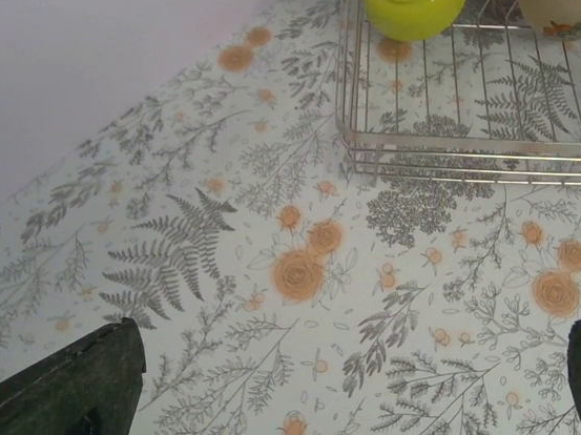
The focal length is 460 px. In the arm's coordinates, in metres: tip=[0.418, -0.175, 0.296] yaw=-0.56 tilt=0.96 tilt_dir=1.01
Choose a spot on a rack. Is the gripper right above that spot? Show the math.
Rack: at (492, 103)
Going straight down, the gripper lands at: (354, 417)
Gap right in the image ~ 0.148 m
Gap up in the image ~ 0.296 m
Image right, in the arm's axes = (cos(yaw), sin(yaw)) = (cos(-0.56), sin(-0.56)) = (0.847, -0.531)
Image up, in the arm's axes = (-sin(yaw), cos(yaw)) = (0.531, 0.847)
Move = gap right * image right + gap up * image up = 0.148 * (0.847, -0.531) + 0.296 * (0.531, 0.847) = (0.283, 0.172) m
New position = tip + move = (0.418, -0.175) + (0.283, 0.172) = (0.701, -0.003) m
Distance to move = sqrt(0.283**2 + 0.172**2) = 0.331 m
Lined up (within 0.02 m)? 0.331 >= 0.02, so no
